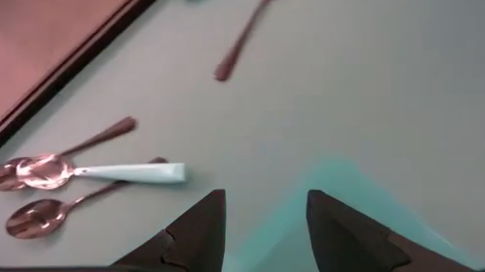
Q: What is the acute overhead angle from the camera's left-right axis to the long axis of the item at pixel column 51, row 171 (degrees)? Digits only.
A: 1
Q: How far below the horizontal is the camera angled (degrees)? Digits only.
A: 64
